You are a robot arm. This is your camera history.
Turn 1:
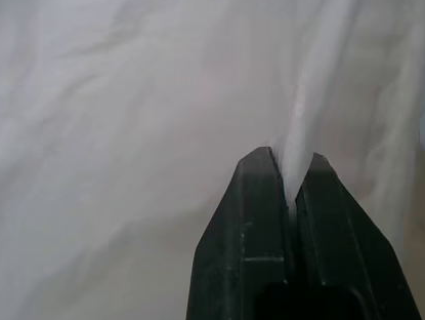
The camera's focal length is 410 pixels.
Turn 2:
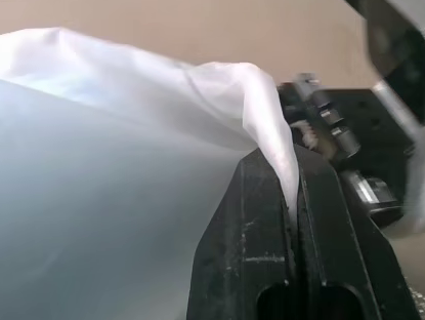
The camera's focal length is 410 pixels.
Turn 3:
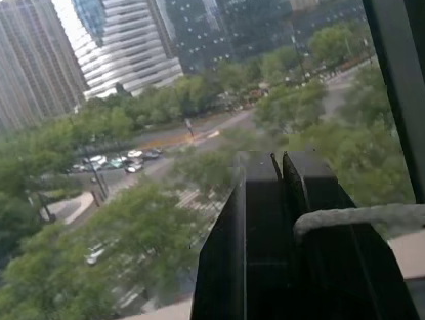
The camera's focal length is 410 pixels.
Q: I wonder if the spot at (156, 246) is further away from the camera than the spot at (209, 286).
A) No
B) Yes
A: B
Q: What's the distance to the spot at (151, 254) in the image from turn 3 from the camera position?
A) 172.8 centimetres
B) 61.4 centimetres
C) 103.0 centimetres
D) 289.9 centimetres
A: C
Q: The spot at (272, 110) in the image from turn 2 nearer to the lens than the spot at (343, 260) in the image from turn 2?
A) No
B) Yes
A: A
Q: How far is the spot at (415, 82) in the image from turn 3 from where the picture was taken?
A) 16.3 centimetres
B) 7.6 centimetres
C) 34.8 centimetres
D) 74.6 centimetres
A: D
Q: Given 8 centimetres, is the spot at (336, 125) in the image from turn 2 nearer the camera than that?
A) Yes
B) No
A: B
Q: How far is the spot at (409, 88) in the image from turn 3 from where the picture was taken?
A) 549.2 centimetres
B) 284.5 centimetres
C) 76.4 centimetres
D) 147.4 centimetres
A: C
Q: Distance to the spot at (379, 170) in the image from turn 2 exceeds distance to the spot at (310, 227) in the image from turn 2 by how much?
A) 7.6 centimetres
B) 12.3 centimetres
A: A
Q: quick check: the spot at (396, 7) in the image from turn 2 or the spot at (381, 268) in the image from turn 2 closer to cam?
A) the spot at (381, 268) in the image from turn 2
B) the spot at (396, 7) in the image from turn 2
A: A
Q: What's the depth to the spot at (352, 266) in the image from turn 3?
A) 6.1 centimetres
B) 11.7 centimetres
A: A
